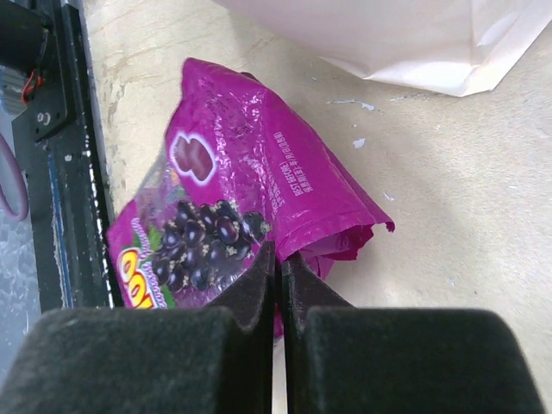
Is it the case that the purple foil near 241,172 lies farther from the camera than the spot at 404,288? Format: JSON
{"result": false}
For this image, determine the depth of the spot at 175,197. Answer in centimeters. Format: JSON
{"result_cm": 18.5}
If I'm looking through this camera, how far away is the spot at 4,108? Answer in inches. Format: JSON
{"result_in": 16.0}
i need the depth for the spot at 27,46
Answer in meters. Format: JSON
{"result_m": 0.337}
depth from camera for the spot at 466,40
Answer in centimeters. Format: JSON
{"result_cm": 13.3}
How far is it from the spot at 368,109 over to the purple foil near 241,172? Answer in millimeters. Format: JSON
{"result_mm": 92}
